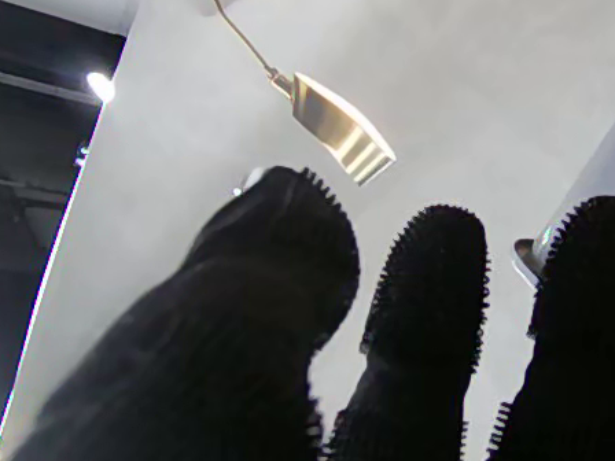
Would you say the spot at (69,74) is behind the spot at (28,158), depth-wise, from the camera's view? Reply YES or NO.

YES

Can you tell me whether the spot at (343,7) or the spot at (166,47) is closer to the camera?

The spot at (343,7)

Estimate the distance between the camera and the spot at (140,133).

112.0 cm

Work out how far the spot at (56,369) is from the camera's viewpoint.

128.7 cm

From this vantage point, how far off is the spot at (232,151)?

103.7 cm

